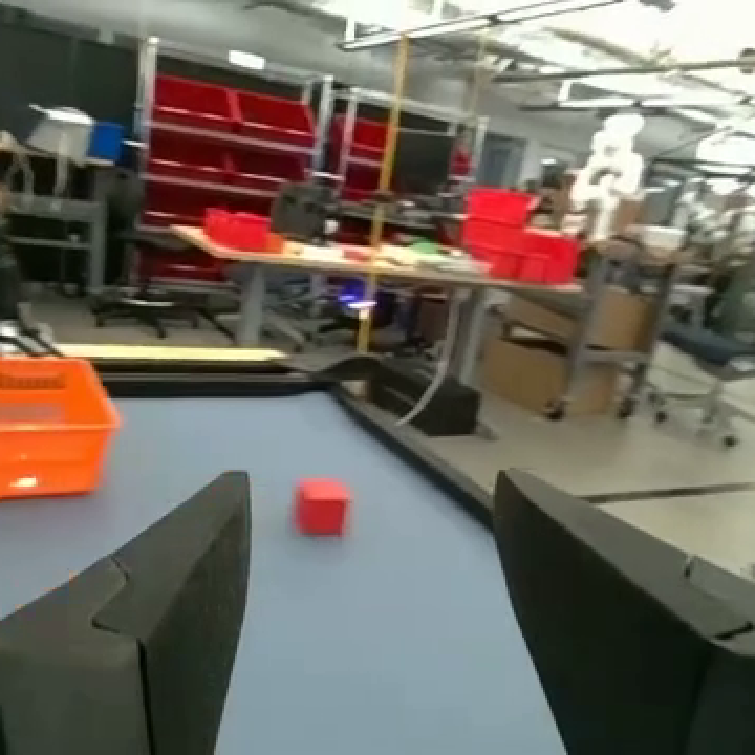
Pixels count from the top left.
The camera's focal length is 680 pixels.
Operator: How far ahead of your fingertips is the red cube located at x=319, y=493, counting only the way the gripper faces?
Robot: 31.5 centimetres
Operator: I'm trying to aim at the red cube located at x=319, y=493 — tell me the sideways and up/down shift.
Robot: left: 0.2 centimetres and down: 18.4 centimetres
